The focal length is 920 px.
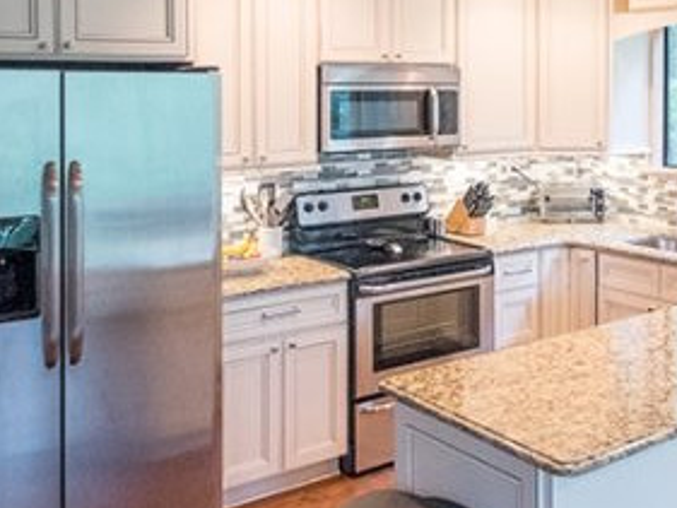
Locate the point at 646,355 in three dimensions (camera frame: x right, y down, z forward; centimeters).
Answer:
(90, 30, 265)

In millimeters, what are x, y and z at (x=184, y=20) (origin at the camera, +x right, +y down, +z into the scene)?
(-552, -873, 3525)

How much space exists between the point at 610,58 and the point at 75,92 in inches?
105

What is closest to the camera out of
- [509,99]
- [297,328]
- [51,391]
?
[51,391]

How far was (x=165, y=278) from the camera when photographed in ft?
11.1

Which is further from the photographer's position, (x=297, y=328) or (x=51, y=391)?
(x=297, y=328)

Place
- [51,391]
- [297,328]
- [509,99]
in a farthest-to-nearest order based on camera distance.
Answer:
1. [509,99]
2. [297,328]
3. [51,391]

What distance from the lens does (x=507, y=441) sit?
212 centimetres

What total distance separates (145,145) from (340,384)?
4.50 feet

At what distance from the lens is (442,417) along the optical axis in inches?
91.3

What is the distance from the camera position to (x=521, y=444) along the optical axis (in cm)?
209

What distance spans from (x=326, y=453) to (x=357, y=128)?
140cm

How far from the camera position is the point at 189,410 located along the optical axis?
3.53 m

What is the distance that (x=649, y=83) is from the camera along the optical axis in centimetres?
469

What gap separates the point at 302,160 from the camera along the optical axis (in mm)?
4200

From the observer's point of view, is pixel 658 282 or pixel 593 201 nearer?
pixel 658 282

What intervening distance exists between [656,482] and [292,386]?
1.97 meters

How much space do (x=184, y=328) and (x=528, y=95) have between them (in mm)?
2218

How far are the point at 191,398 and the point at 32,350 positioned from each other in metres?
0.56

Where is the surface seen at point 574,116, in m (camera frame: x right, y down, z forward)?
(1.24, -0.72, 4.71)

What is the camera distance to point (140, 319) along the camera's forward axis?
3381 mm

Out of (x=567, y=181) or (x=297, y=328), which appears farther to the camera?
(x=567, y=181)

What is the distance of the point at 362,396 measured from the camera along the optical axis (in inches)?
162
